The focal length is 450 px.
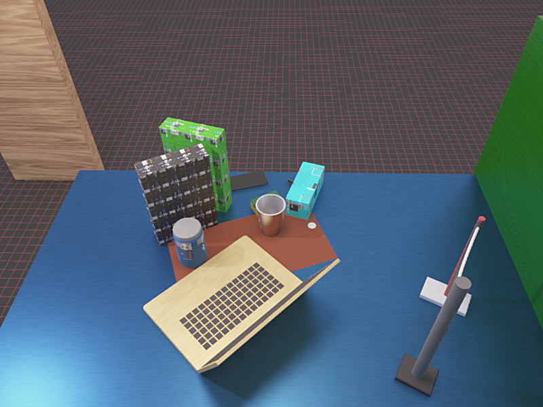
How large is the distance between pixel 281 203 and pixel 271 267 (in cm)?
19.0

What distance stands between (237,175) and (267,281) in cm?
44.8

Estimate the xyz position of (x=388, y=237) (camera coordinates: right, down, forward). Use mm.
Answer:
(347, 100, 1333)

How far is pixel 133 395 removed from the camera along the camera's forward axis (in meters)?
1.011

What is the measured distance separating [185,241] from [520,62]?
1035 mm

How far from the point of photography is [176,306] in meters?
1.159

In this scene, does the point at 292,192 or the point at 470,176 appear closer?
the point at 292,192

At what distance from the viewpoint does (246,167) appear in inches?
116.33

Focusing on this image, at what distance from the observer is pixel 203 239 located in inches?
48.16

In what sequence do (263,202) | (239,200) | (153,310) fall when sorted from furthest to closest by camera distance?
(239,200) > (263,202) > (153,310)

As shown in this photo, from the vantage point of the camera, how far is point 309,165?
1.458 meters

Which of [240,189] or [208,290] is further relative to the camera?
[240,189]

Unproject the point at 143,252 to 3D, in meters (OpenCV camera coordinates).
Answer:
(-0.370, 0.142, 1.301)

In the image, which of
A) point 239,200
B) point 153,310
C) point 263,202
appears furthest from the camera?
point 239,200

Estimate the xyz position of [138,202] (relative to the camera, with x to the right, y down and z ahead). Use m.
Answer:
(-0.429, -0.003, 1.446)

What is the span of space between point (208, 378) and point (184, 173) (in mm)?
510

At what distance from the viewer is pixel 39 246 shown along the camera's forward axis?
8.204ft

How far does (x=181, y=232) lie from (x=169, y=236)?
14.1 cm

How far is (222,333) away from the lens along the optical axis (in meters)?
1.104

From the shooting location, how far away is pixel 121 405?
0.997 meters

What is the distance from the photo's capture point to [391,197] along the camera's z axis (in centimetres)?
145.2

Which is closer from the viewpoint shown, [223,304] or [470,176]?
[223,304]

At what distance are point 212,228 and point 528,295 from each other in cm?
89.0
